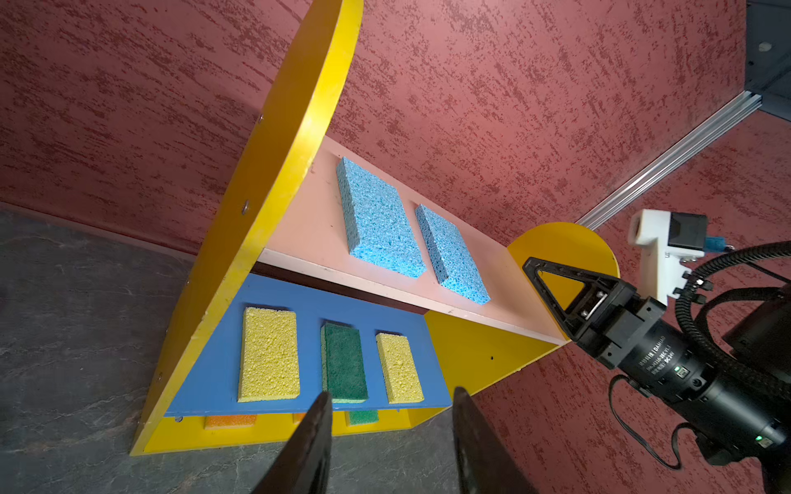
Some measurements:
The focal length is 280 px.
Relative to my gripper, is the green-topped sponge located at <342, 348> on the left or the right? Left
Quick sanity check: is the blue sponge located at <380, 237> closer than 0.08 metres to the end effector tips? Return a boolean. False
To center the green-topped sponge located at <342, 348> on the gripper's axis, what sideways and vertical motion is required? Left by 0.081 metres and down by 0.268 metres
